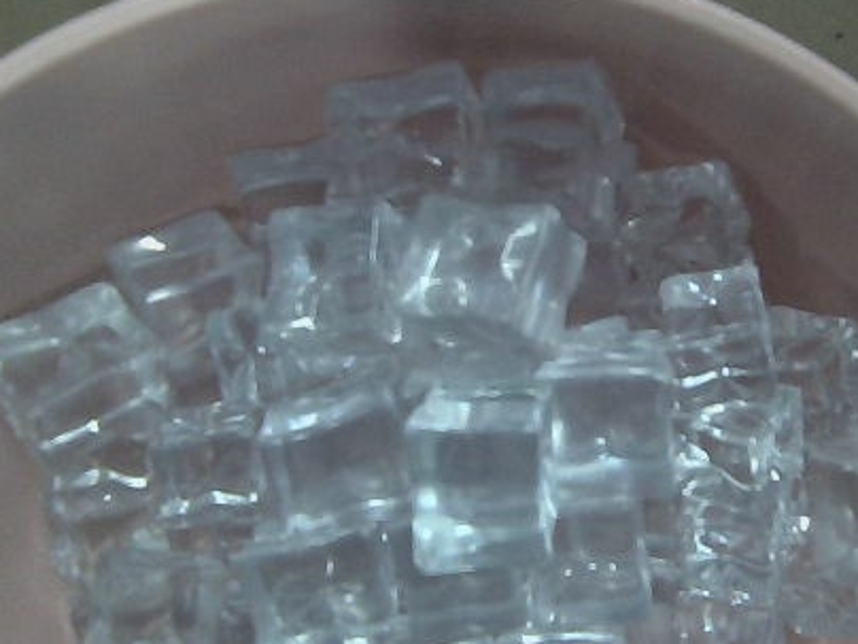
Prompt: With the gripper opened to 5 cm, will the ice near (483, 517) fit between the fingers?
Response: yes

